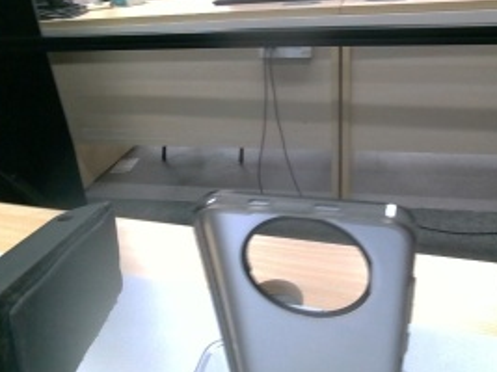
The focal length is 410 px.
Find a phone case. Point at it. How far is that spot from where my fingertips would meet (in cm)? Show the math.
Where the fingertips would meet: at (308, 212), depth: about 11.2 cm
Phone case: at (313, 359), depth: about 18.3 cm
Forward = object depth - fingertip depth = 18.3 - 11.2 = 7.1 cm
Right of the fingertips: about 0.8 cm
Down from the fingertips: about 7.1 cm
Straight-line distance = sqrt(forward^2 + right^2 + down^2) = sqrt(7.1^2 + 0.8^2 + 7.1^2) = 10.1 cm
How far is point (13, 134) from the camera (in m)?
1.30
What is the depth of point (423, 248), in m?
1.41
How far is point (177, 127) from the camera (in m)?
1.57
